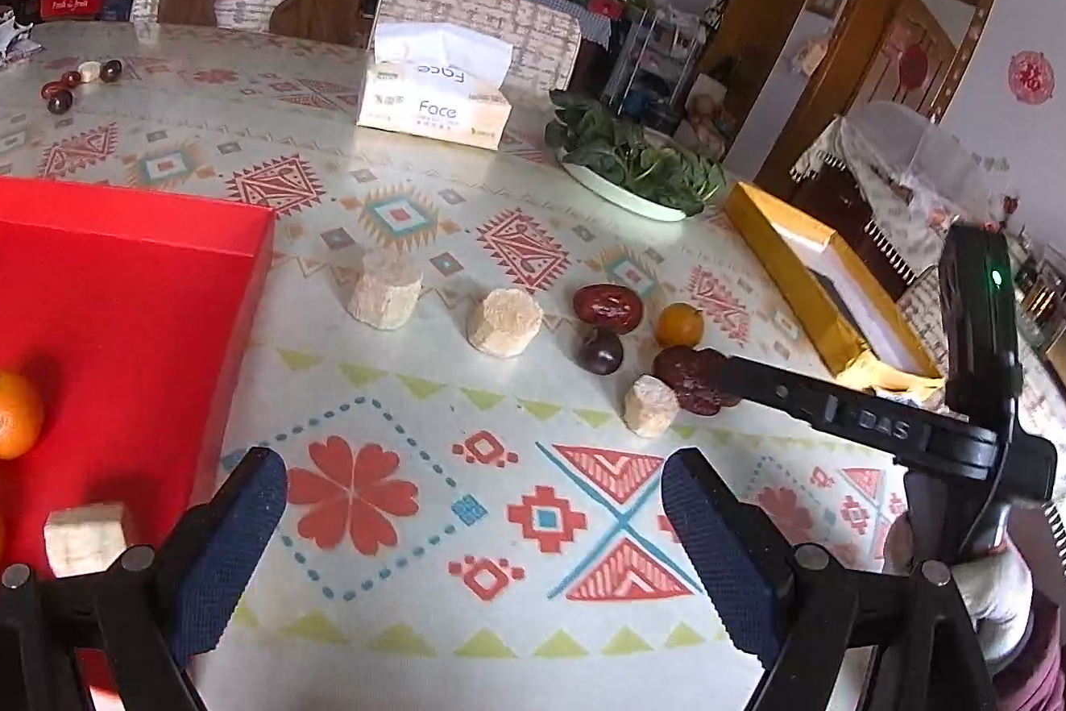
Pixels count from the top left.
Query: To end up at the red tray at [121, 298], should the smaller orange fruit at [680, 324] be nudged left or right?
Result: Left.
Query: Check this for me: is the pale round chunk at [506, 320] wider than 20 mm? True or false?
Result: True.
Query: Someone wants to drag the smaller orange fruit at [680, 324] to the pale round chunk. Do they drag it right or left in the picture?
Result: Left.
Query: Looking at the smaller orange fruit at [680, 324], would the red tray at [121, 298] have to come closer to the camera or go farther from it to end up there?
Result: Farther.
